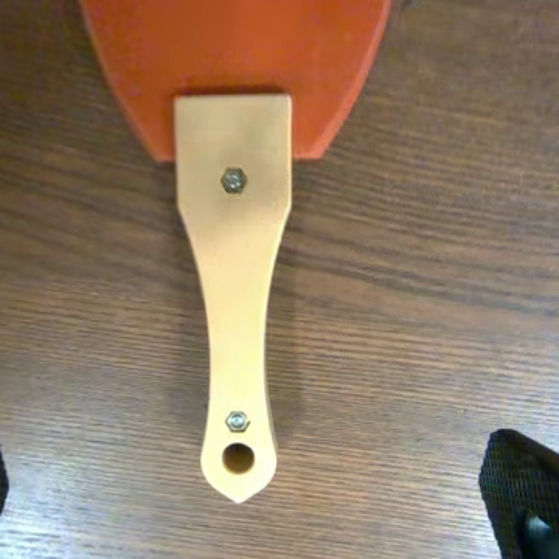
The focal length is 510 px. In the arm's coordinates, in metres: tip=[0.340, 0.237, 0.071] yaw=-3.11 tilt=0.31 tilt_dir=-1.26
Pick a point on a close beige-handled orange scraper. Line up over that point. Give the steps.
Close beige-handled orange scraper: pixel (236, 72)
Where the gripper would land: (261, 357)
Error right in the picture: about -0.008 m
Error up in the picture: about 0.085 m
Picture right, in the arm's axes = (cos(yaw), sin(yaw)) = (cos(-3.11), sin(-3.11)) = (-1.000, -0.032)
Picture up, in the arm's axes = (-sin(yaw), cos(yaw)) = (0.032, -1.000)
Move = error right * picture right + error up * picture up = -0.008 * (-1.000, -0.032) + 0.085 * (0.032, -1.000) = (0.011, -0.085) m
Goal = tip + move = (0.340, 0.237) + (0.011, -0.085) = (0.351, 0.152) m
Length of the move = sqrt(0.011^2 + (-0.085)^2) = 0.086 m
Lined up to begin with (within 0.02 m)? 0.086 >= 0.02, so no
